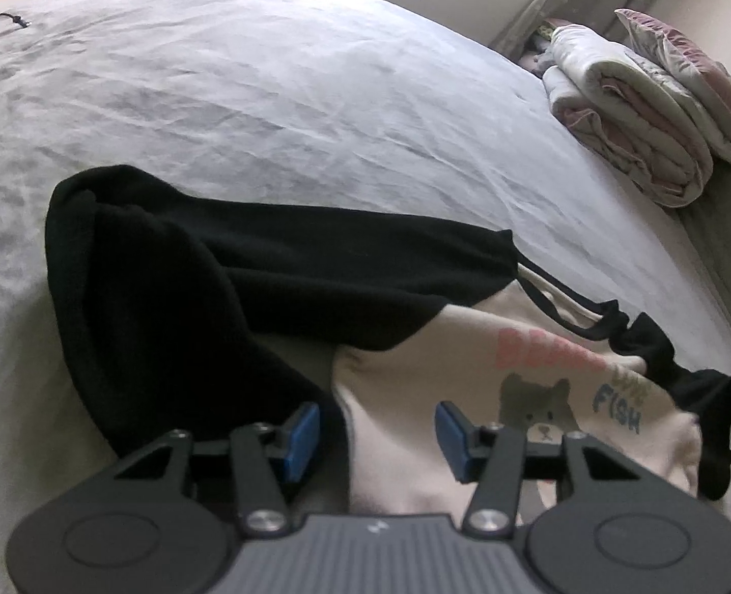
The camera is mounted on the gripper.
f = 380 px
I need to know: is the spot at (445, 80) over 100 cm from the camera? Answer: no
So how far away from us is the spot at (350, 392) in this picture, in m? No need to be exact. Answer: 0.19 m
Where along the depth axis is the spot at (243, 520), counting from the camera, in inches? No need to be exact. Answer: 2 in
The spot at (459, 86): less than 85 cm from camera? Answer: yes
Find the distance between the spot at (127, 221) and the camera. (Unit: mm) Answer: 158 mm
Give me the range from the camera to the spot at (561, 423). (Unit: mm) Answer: 229 mm
